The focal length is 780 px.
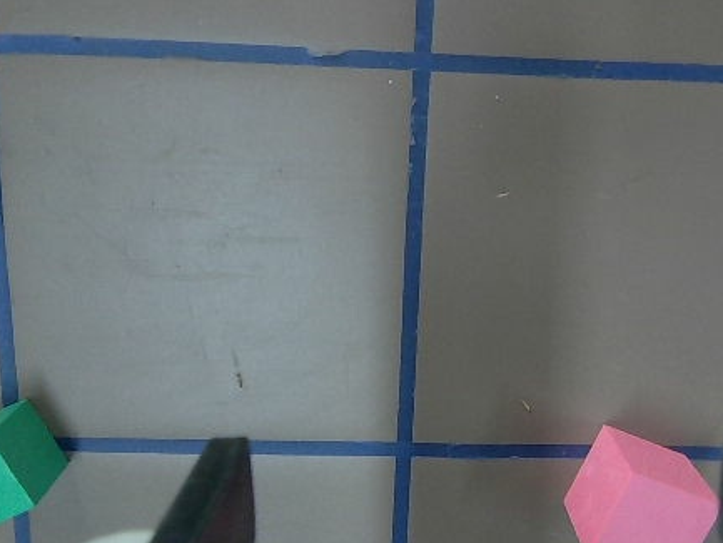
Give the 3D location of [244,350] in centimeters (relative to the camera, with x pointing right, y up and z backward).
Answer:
(-7.0, -4.8, -48.2)

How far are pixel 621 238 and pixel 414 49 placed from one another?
16.5 centimetres

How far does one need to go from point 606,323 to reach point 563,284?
3.8cm

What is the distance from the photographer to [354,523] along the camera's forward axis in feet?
1.67

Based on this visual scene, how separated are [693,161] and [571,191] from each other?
0.242 feet

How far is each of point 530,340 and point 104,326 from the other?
0.26m

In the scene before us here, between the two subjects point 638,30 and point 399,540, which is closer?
point 638,30

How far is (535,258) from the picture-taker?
462 mm

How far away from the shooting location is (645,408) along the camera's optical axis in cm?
48.4

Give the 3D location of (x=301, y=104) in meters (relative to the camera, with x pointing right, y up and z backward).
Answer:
(-0.034, 0.094, -0.444)

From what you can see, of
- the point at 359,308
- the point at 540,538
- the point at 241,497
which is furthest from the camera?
the point at 540,538

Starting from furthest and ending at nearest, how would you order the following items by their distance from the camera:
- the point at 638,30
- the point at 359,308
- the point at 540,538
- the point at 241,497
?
the point at 540,538 > the point at 359,308 > the point at 638,30 > the point at 241,497

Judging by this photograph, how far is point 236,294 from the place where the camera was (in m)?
0.47

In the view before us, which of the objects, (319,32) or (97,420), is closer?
(319,32)

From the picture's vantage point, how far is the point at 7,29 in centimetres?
43.9

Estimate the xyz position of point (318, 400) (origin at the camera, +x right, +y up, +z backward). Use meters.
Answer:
(-0.026, -0.080, -0.489)

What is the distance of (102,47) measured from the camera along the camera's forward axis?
1.443 ft

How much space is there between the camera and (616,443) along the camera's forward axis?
466mm

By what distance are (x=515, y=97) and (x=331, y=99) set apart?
104mm

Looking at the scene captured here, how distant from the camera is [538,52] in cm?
43.1

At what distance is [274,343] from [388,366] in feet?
0.23

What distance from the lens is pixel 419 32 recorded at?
0.43m
